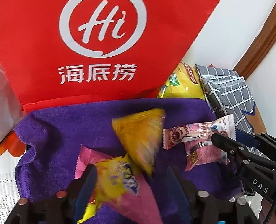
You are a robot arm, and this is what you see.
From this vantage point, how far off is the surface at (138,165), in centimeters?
14.7 centimeters

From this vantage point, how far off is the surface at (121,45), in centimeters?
13.9 centimeters

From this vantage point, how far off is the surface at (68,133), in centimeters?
18.9 centimeters

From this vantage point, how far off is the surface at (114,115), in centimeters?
21.8 centimeters

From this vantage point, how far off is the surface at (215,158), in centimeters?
19.7 centimeters

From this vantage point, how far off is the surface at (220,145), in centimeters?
15.5 centimeters

